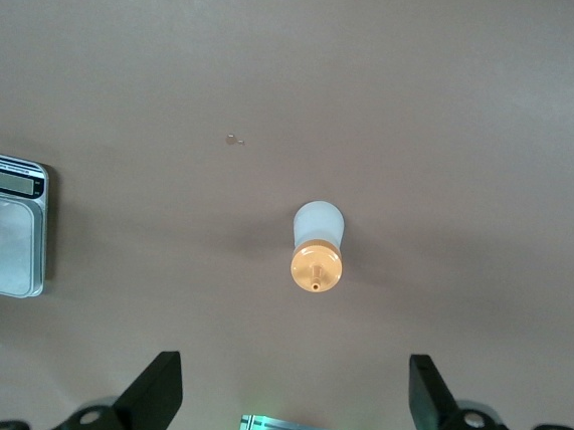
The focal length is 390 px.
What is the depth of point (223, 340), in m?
0.613
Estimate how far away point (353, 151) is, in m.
0.526
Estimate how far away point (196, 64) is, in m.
0.499
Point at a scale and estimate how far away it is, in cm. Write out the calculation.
Location: (23, 178)
Edge pixels: (24, 160), (24, 296)
Size in the image = 296 - 160 = 136 px
Real size ≈ 19.7 cm
Distance from the camera = focal length * real size / size in the image = 390 * 19.7 / 136 = 56.5 cm
